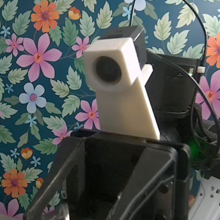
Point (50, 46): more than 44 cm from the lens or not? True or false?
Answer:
True.
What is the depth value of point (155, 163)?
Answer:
16.5 cm.
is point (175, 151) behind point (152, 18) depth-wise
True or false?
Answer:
False.
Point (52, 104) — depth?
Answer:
72.6 cm.
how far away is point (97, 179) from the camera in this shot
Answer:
20.7 cm.
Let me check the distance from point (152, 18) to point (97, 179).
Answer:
57.8 cm.
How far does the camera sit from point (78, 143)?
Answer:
19.5 cm.
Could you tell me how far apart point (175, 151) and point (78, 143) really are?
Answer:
7.2 cm.
